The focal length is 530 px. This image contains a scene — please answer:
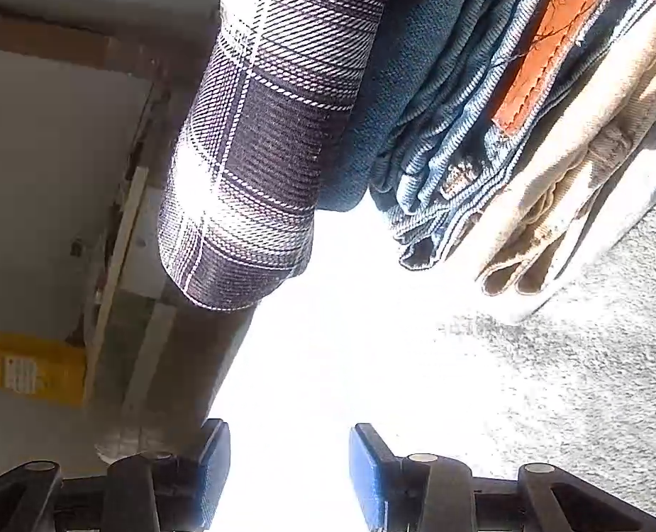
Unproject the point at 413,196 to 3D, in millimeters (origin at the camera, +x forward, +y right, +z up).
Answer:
(178, 29, 24)

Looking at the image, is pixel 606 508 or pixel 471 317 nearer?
pixel 606 508

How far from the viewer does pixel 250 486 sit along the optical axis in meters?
0.434

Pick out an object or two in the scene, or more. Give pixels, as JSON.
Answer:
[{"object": "beige garment", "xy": [612, 155]}]

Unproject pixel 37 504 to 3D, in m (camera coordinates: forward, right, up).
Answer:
(0.071, -0.047, -0.039)

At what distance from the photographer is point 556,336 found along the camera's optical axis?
192mm

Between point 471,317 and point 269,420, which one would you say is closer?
point 471,317

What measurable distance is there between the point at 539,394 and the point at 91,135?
4.482ft

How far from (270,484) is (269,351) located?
0.452ft

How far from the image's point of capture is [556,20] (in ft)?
0.433

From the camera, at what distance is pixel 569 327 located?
0.613 feet

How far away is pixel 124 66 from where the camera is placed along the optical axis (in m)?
1.153

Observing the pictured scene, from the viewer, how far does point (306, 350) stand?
41.1 centimetres

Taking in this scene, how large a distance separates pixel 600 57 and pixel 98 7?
1274 millimetres

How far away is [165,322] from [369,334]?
0.946 metres

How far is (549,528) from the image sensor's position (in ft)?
0.229

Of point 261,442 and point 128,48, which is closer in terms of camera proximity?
point 261,442

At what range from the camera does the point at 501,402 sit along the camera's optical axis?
0.208 m
